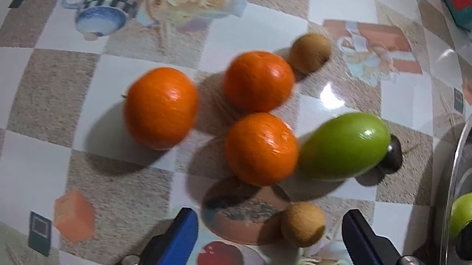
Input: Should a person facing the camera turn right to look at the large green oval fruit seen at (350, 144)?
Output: no
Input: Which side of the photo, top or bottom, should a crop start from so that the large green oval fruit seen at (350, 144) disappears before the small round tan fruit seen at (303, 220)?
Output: top
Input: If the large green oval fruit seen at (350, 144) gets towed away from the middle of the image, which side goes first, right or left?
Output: right
